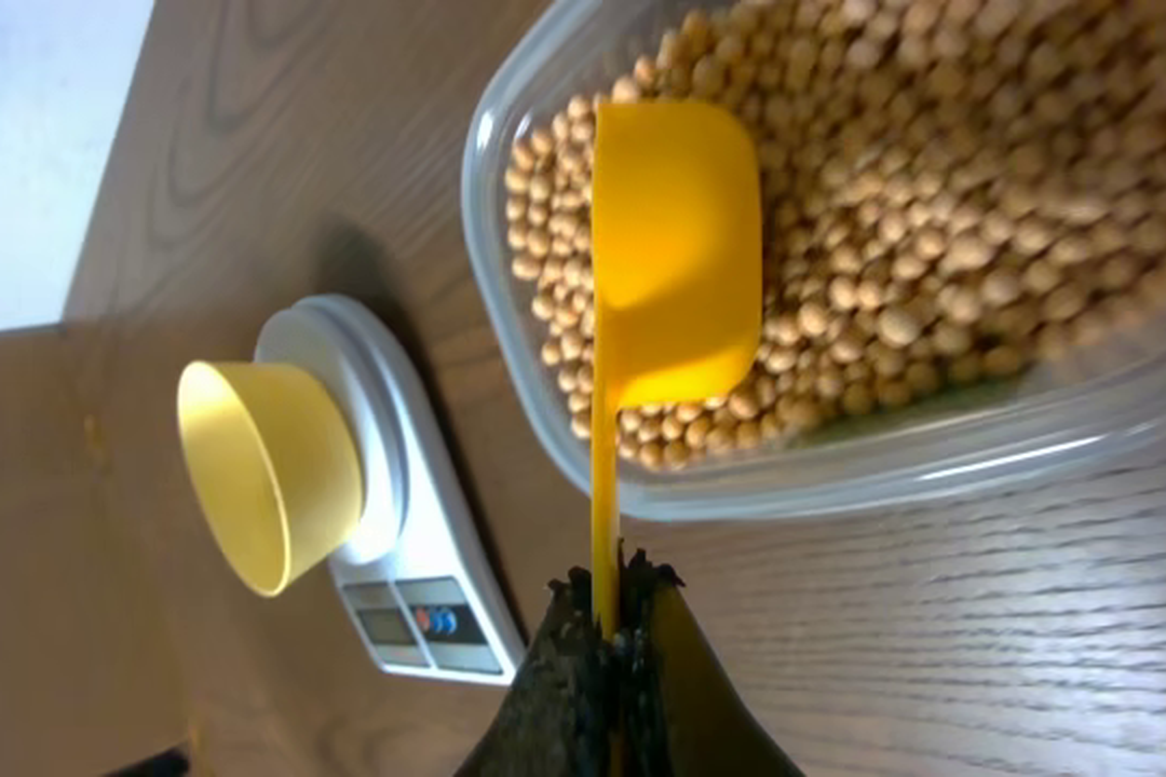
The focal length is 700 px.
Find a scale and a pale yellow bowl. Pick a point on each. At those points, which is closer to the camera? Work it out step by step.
Scale: at (413, 570), depth ~ 36.3 cm
Pale yellow bowl: at (264, 430), depth ~ 30.1 cm
Comparison: 30.1 < 36.3
Closer: pale yellow bowl
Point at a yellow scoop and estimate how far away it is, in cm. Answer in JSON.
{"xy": [676, 180], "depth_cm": 12.6}
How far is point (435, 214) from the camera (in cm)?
31.8
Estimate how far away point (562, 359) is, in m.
0.183
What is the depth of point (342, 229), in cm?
37.7
